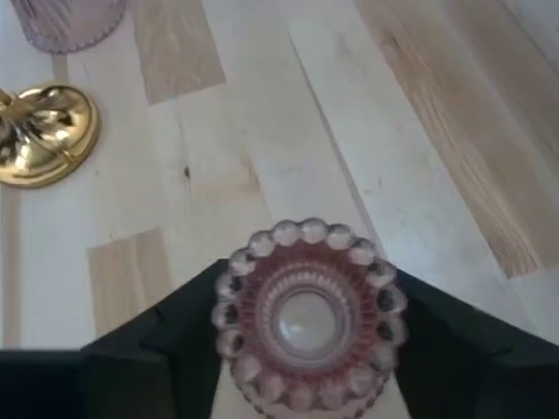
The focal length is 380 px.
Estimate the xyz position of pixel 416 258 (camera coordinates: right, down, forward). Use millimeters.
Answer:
(60, 22, 168)

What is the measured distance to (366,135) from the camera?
0.637ft

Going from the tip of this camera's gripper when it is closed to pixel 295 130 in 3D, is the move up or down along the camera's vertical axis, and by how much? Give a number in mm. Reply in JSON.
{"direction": "up", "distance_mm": 60}

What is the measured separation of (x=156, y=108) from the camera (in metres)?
0.211

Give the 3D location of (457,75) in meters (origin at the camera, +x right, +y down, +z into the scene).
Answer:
(0.094, -0.071, 0.203)

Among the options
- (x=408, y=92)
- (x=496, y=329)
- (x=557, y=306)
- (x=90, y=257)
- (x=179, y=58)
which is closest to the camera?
(x=496, y=329)

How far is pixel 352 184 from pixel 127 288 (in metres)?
0.117

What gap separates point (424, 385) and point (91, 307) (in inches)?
5.88

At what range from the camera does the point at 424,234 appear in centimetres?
17.2

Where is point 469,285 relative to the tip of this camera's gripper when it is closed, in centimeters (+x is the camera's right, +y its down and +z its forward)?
(7.3, 1.3, 5.3)

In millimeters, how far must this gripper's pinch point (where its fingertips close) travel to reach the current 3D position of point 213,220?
84

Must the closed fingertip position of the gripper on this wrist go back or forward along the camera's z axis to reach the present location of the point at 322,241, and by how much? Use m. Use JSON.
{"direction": "back", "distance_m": 0.027}

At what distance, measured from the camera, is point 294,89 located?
20.9 cm

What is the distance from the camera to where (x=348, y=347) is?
0.076 meters

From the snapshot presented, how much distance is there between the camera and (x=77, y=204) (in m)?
0.192

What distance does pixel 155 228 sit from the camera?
0.601ft

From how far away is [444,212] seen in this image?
17.5cm

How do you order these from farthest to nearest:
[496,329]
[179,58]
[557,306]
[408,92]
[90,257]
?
[179,58] → [408,92] → [90,257] → [557,306] → [496,329]

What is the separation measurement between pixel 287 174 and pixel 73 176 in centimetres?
11.4

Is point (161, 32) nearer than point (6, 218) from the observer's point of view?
No

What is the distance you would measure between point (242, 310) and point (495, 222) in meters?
0.141

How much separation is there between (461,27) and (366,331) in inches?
8.12

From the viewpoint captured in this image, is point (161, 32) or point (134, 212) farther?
point (161, 32)

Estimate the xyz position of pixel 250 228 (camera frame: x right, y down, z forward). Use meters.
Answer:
(-0.014, 0.009, 0.179)

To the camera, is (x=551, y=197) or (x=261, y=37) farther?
(x=261, y=37)

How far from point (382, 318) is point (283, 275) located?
0.022 metres

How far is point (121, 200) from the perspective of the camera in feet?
0.625
